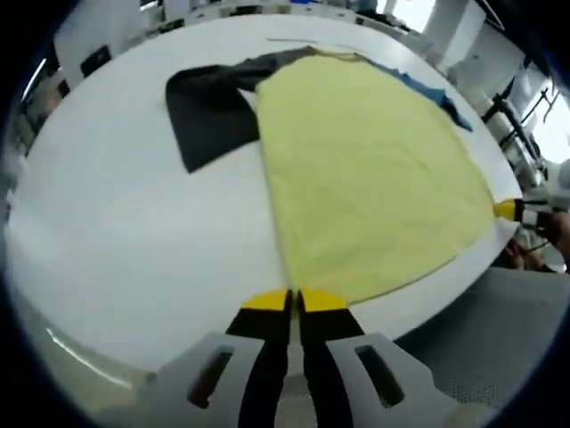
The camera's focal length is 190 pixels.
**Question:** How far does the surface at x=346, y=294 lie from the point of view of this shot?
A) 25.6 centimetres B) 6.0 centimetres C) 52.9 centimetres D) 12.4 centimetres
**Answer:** D

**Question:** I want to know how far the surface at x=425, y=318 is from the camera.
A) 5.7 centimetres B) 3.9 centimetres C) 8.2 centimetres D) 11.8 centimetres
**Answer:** D

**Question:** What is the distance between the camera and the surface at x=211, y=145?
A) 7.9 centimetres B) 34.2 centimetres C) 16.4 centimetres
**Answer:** C

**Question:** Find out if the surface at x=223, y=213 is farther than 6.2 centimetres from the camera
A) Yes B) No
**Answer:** A

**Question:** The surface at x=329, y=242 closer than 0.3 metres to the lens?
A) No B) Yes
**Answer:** B

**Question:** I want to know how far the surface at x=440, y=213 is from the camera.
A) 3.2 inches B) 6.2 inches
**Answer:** B

